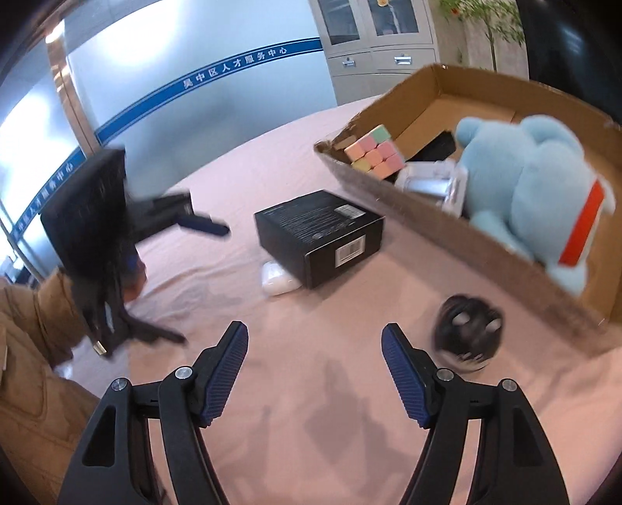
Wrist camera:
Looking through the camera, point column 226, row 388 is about 3.2 inches away.
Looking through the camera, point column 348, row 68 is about 43.2 inches away.
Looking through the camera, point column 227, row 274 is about 12.2 inches away.
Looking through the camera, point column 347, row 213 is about 10.0 inches away.
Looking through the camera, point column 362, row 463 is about 5.2 inches away.
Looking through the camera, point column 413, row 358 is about 3.2 inches away.
